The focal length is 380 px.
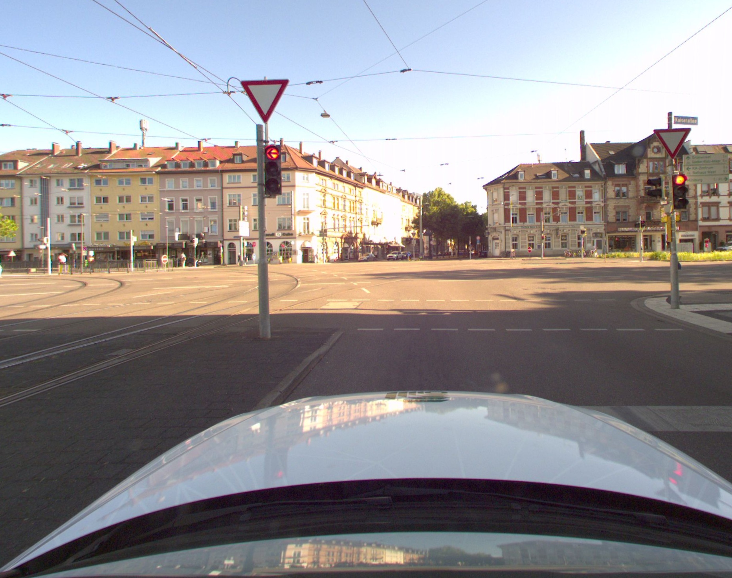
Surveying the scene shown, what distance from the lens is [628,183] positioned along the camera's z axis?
2027 inches

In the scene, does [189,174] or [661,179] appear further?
[189,174]

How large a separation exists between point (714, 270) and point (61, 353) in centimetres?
2532

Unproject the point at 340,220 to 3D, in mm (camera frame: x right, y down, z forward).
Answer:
(-4117, -12288, 68178)

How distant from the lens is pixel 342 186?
224ft

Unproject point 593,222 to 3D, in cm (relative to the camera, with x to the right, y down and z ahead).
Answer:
(3408, -969, 5247)

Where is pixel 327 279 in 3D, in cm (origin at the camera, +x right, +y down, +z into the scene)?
(-175, -53, 1895)

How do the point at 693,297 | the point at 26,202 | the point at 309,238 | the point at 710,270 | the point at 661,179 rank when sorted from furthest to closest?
the point at 26,202 > the point at 309,238 > the point at 710,270 > the point at 693,297 > the point at 661,179

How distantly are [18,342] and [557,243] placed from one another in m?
58.5

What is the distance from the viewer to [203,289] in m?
15.9

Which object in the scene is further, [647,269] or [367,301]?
[647,269]

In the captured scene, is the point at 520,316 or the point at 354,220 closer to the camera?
the point at 520,316

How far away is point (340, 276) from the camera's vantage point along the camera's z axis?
21060 mm

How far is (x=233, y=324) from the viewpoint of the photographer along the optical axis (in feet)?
26.8

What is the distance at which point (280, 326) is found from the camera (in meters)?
7.67

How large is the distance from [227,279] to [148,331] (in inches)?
551

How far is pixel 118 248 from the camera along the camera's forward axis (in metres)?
61.7

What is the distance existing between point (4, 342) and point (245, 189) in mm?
56108

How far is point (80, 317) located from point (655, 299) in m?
14.4

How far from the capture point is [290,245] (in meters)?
64.8

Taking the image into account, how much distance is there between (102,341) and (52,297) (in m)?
10.5

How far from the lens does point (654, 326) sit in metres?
6.68

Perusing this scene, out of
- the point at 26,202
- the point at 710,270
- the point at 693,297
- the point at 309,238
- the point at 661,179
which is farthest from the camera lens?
the point at 26,202
